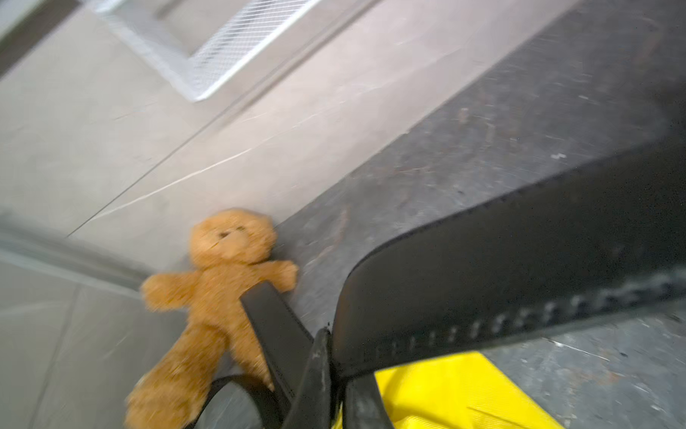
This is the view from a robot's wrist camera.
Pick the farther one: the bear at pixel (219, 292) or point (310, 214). Point (310, 214), I'd say.
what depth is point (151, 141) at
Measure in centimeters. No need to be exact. Looks like 36 cm.
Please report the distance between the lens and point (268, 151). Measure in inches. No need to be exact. Maybe 17 in.
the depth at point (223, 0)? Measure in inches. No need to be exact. The depth is 11 in.
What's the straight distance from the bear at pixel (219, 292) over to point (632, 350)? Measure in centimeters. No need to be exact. 48 cm or so.
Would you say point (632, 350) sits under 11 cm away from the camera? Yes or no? No
